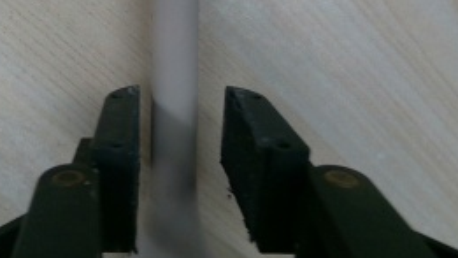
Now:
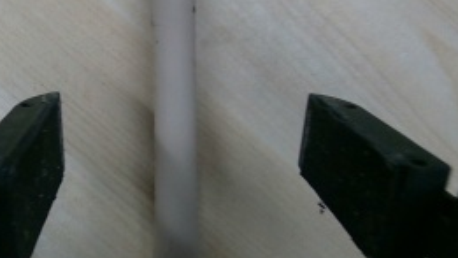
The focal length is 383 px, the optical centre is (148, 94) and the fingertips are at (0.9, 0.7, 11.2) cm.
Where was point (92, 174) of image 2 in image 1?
[80, 119]
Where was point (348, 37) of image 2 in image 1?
out of view
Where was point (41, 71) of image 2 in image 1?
out of view
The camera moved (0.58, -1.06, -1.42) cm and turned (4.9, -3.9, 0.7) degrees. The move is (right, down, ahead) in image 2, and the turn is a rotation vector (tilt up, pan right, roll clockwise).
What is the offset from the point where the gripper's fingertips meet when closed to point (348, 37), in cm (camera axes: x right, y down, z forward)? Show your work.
Same point in image 1: out of view, so can't triangulate
Depth by eye ≈ 13.6 cm
Right of the camera = (x - centre x) × depth / focal length = (348 - 148) × 13.6 / 383 = 7.1 cm
Down from the camera = (y - centre y) × depth / focal length = (37 - 94) × 13.6 / 383 = -2.0 cm
Offset = (right, down, depth) - fingertips = (7.1, -2.0, 13.6) - (0.9, 0.7, 11.2) = (6.2, -2.7, 2.4) cm
Is that point where the fingertips would close? no
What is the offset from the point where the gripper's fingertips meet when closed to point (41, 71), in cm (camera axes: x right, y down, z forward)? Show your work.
Same point in image 1: out of view, so can't triangulate
Depth by eye ≈ 13.2 cm
Right of the camera = (x - centre x) × depth / focal length = (41 - 148) × 13.2 / 383 = -3.7 cm
Down from the camera = (y - centre y) × depth / focal length = (71 - 94) × 13.2 / 383 = -0.8 cm
Offset = (right, down, depth) - fingertips = (-3.7, -0.8, 13.2) - (0.9, 0.7, 11.2) = (-4.6, -1.5, 2.0) cm
Is that point where the fingertips would close? no
